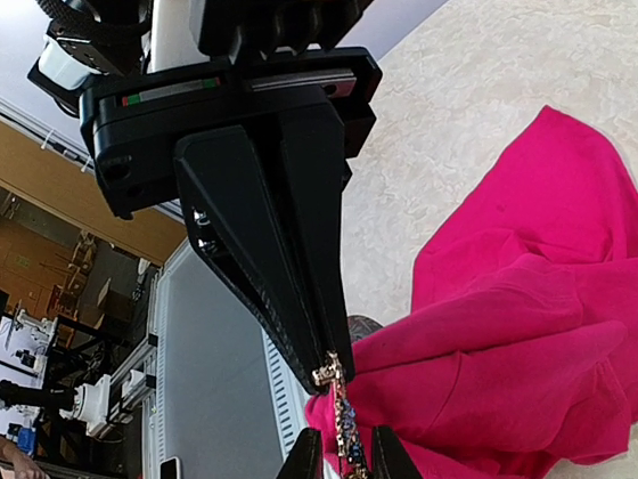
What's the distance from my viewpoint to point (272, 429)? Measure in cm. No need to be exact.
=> I'd estimate 47 centimetres.
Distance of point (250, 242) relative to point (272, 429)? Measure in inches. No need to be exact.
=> Approximately 18 inches.
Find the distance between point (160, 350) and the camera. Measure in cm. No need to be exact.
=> About 81 centimetres.
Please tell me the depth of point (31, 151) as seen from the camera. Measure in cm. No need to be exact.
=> The camera is 132 centimetres from point (31, 151).
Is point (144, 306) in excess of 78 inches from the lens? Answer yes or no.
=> yes
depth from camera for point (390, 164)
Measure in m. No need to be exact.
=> Its depth is about 0.53 metres.
